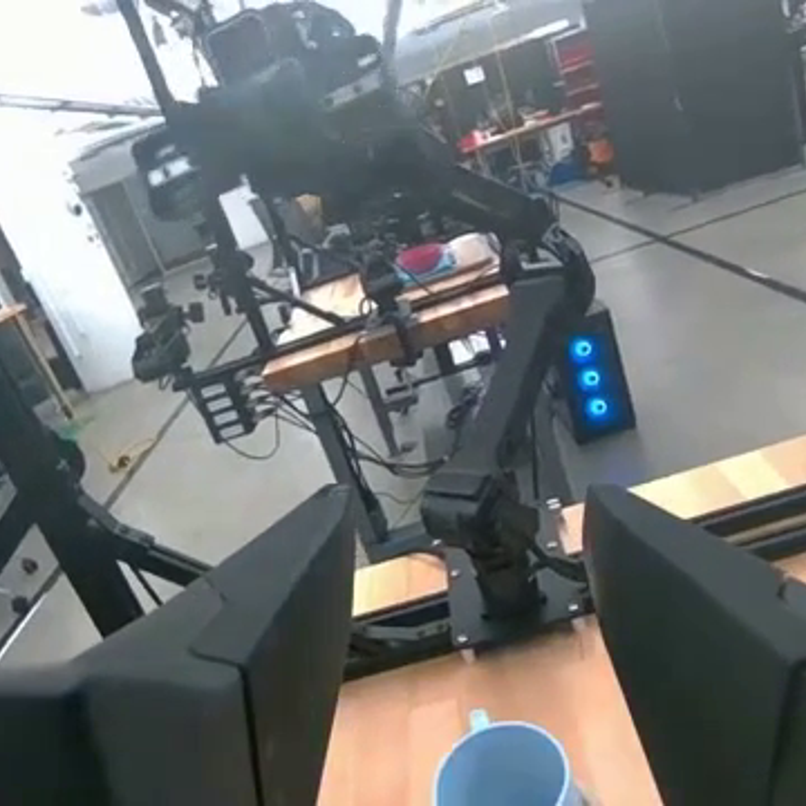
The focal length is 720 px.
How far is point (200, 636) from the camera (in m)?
0.06
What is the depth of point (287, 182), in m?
0.47
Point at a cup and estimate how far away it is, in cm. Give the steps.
Location: (500, 769)
Edges: (442, 757), (567, 757)
Apparent span = 567 - 442 = 125 px
Real span ≈ 8.0 cm
Depth = focal length · real span / apparent span = 720 · 8.0 / 125 = 46.1 cm
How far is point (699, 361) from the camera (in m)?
3.08
